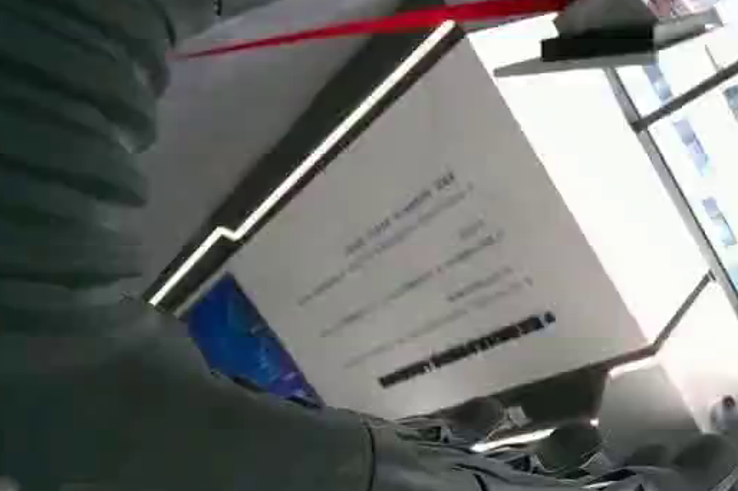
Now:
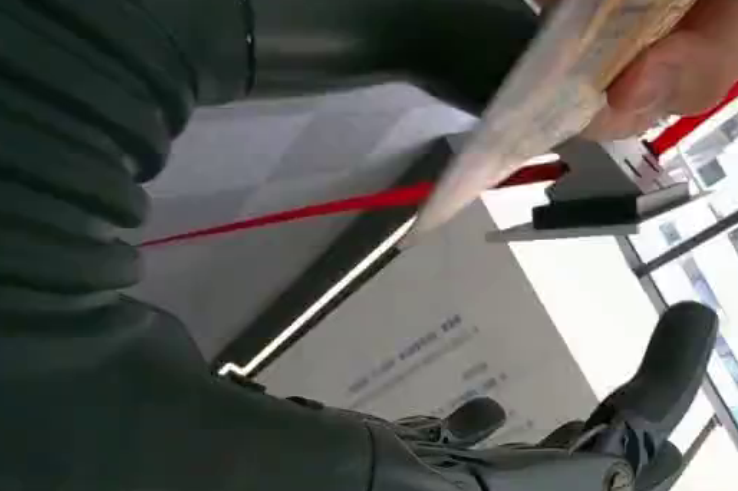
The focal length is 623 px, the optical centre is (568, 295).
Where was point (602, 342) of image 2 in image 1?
[600, 200]
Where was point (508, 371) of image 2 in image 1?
[506, 228]
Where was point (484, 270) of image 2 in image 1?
[476, 122]
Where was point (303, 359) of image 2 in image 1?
[300, 218]
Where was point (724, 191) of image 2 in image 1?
[722, 41]
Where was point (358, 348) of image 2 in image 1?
[350, 208]
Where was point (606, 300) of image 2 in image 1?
[602, 156]
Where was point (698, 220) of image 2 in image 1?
[698, 71]
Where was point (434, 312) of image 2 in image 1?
[426, 170]
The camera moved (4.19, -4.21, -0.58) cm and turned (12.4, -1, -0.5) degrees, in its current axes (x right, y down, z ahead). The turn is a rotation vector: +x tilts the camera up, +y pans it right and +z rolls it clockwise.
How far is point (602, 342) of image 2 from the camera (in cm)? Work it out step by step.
Match in image 1: (600, 200)
Lens distortion: small
Without the rotation = (600, 200) rotated by (-12.4, 1, 0.5) degrees = (611, 336)
Shift in x = 611 - 602 = 9 px, too small to triangulate
Depth by eye ≈ 369.1 cm
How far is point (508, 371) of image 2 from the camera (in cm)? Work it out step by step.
Match in image 1: (506, 228)
Lens distortion: small
Without the rotation = (506, 228) rotated by (-12.4, 1, 0.5) degrees = (517, 363)
Shift in x = 517 - 508 = 9 px, too small to triangulate
Depth by eye ≈ 372.3 cm
